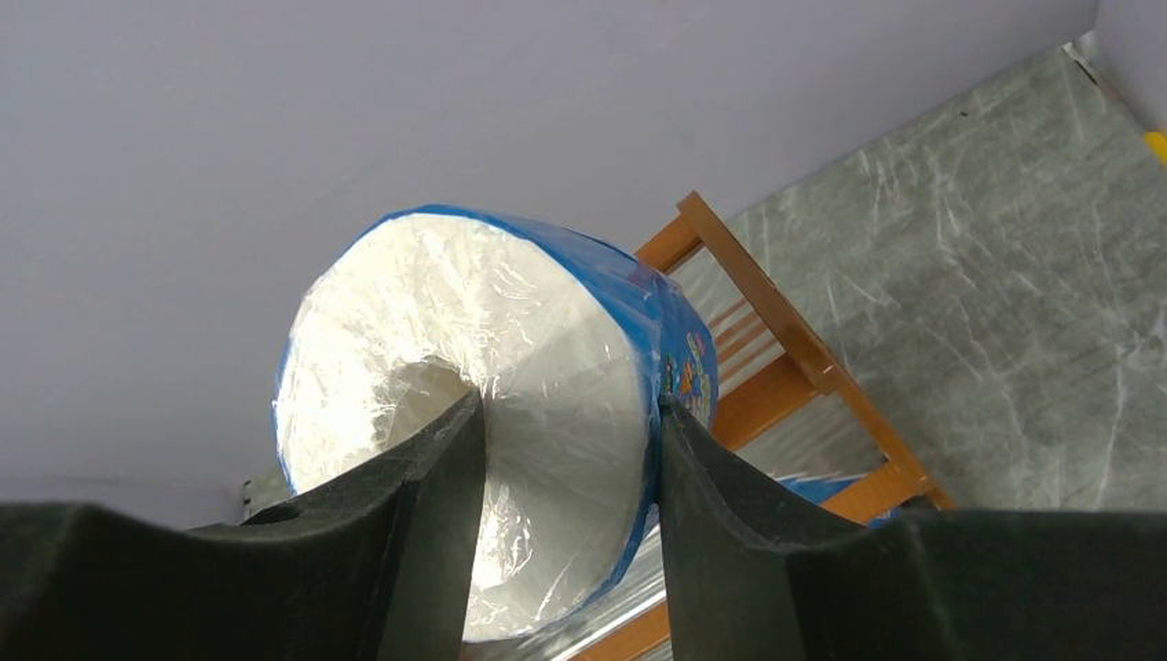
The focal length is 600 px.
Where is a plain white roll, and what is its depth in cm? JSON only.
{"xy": [443, 313], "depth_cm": 14.3}
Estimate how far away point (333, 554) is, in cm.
6.0
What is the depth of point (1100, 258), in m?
0.43
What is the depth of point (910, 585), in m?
0.03
